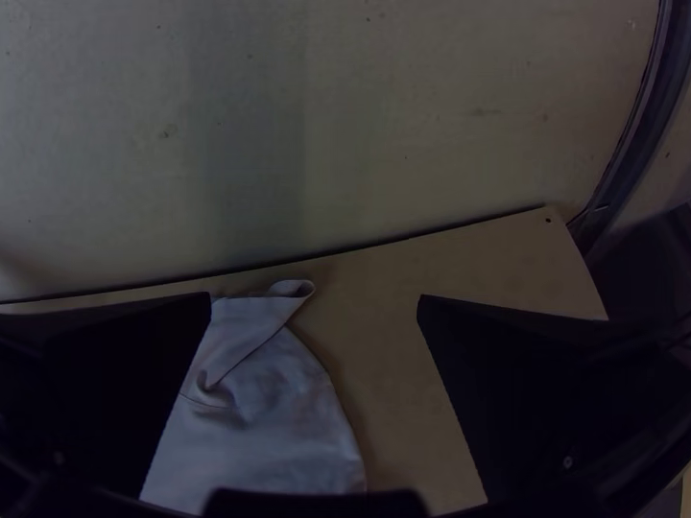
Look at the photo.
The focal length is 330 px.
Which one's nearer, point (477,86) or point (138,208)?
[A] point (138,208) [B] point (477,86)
B

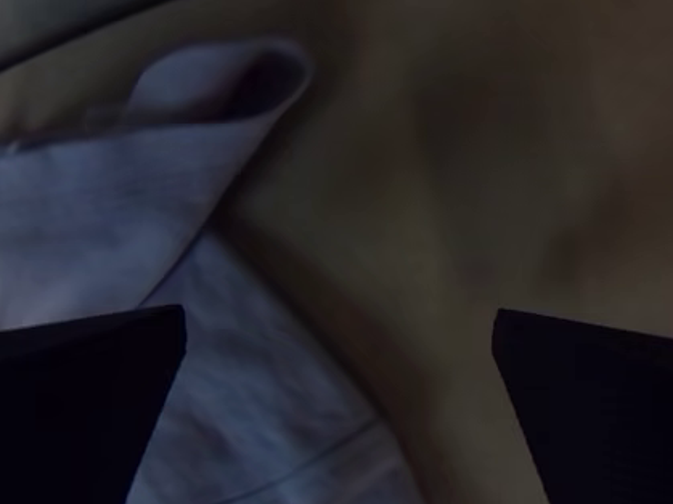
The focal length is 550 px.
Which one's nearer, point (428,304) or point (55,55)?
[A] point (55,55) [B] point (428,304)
B

